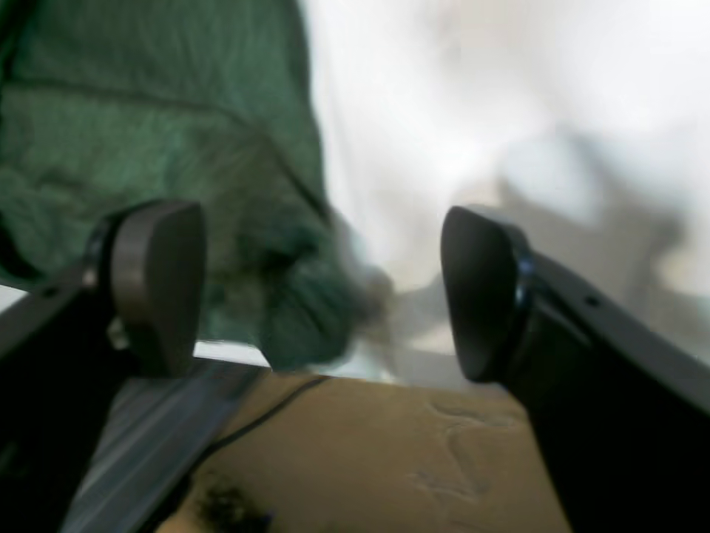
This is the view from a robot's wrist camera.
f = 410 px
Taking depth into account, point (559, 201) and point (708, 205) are 3 cm apart.
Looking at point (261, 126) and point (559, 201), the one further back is point (261, 126).
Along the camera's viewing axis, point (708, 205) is 11 cm out.
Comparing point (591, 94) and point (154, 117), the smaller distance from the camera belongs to point (591, 94).
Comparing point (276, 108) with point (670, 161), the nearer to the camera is point (670, 161).
